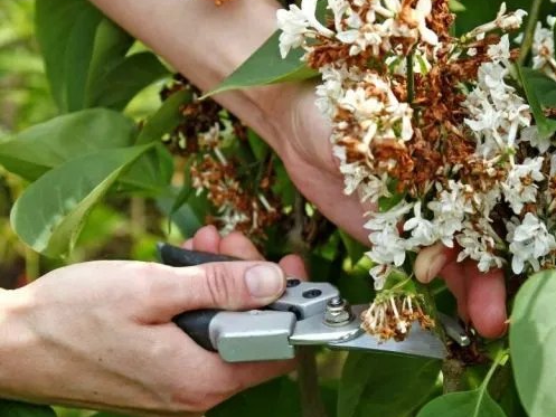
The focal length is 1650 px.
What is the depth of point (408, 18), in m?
0.620
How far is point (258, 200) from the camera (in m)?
0.858
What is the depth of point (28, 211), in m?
0.802
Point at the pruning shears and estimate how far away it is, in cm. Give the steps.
Position in the image: (294, 322)
Edges: (178, 315), (467, 344)
Apparent size = sqrt((467 - 178)^2 + (344 - 315)^2) = 290 px
Physical size ≈ 13.5 cm
Distance = focal length * physical size / apparent size = 1650 * 13.5 / 290 = 76.8 cm
